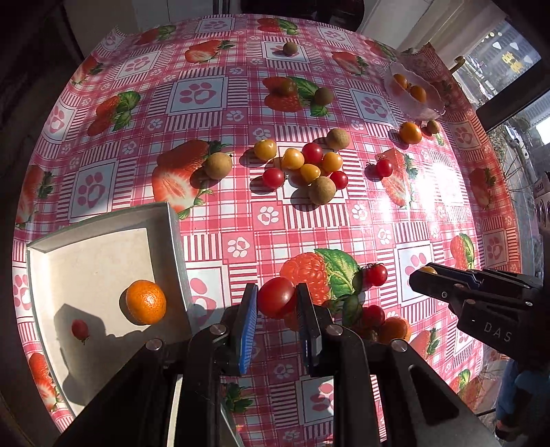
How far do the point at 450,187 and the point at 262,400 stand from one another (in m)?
0.401

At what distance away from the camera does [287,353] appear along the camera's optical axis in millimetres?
178

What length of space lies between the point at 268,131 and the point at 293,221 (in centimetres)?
10.8

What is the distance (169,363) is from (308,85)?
0.329 meters

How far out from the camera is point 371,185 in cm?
22.8

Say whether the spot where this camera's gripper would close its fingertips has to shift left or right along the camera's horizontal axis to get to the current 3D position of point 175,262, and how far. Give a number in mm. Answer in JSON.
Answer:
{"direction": "left", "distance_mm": 75}

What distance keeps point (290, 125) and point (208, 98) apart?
0.361ft

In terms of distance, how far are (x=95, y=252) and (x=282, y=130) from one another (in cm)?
24.7

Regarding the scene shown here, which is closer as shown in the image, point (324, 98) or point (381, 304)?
point (381, 304)

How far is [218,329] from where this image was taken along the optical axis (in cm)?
7.9

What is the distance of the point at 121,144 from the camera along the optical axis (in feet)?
0.616

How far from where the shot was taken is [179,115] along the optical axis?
0.206 meters

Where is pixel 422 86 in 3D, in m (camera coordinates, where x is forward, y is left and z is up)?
(0.261, -0.284, 0.287)

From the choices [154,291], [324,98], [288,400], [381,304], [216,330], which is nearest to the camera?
[216,330]

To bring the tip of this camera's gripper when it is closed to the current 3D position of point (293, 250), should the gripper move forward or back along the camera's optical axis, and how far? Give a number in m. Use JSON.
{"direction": "forward", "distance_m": 0.067}

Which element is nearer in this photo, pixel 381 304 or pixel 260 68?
pixel 381 304

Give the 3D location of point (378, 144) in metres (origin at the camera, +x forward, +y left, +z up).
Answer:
(0.243, -0.137, 0.120)

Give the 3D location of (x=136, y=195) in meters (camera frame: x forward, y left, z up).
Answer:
(0.182, 0.144, 0.040)

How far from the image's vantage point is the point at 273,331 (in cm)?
18.0

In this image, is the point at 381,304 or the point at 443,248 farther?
the point at 443,248

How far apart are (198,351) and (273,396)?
0.524 feet

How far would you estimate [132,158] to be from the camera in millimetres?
188

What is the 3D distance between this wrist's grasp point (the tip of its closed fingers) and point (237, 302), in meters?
0.066

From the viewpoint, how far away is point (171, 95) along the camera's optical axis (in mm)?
208

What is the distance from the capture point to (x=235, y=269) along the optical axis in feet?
0.609

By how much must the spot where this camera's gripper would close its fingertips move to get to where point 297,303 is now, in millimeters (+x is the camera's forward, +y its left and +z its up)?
(-17, -12, -3)

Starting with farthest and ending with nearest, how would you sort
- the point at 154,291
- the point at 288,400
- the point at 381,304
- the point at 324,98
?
the point at 324,98 → the point at 381,304 → the point at 288,400 → the point at 154,291
